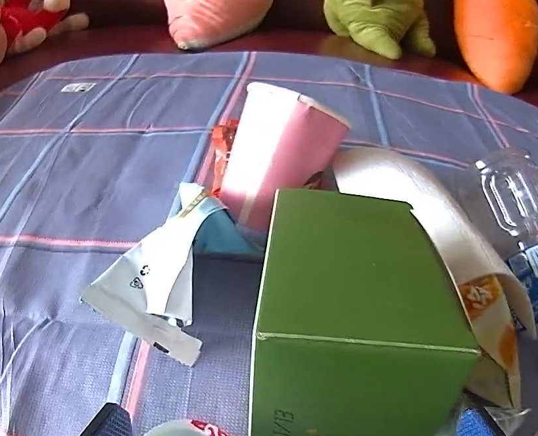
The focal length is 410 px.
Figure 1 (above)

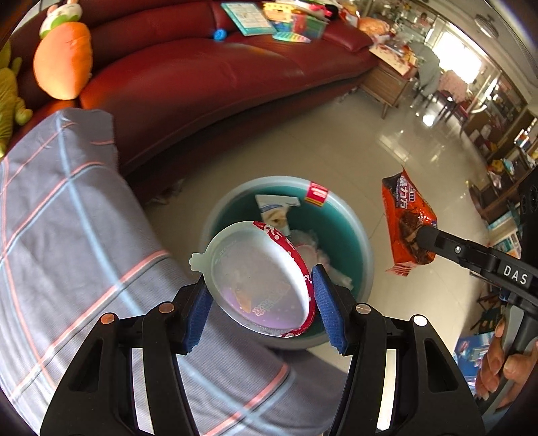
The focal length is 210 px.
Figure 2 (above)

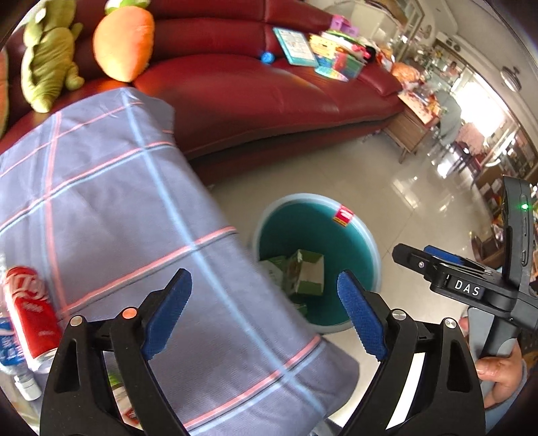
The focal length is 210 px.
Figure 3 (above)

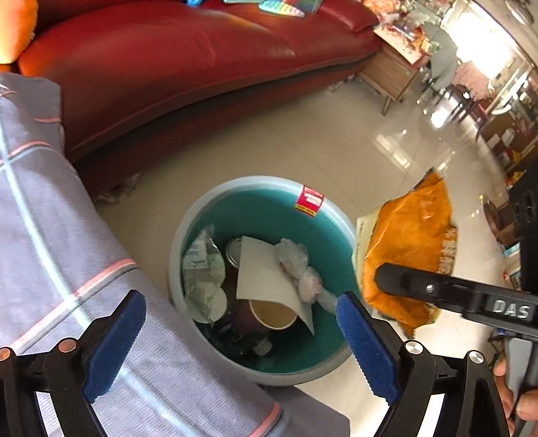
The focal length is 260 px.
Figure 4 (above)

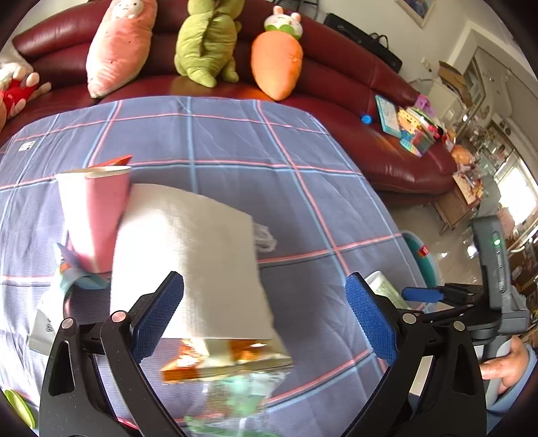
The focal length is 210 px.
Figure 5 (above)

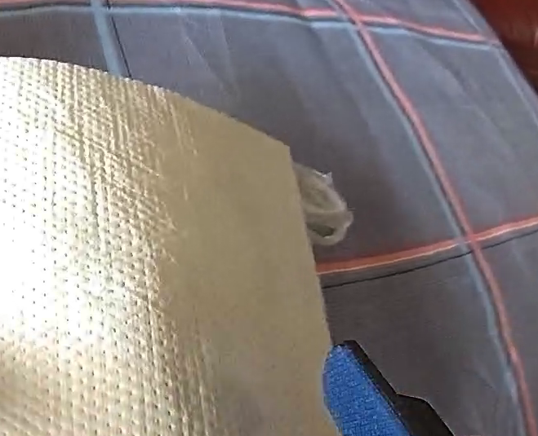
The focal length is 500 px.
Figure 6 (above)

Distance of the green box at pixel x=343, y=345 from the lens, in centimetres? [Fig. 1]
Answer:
The depth is 9.4 cm.
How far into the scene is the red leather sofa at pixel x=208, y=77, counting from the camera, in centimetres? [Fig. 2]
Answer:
It's about 43.0 cm away.
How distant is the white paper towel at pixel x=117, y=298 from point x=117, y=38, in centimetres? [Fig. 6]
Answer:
Around 16.4 cm.
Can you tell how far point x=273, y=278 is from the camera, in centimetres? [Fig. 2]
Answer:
About 10.5 cm.
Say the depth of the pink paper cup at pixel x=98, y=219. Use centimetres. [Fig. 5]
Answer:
Roughly 12.2 cm from the viewpoint.
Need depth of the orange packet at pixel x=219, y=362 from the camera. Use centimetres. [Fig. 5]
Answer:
It's about 11.1 cm away.
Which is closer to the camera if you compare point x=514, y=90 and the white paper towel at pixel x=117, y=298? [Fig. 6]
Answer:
The closer one is the white paper towel at pixel x=117, y=298.
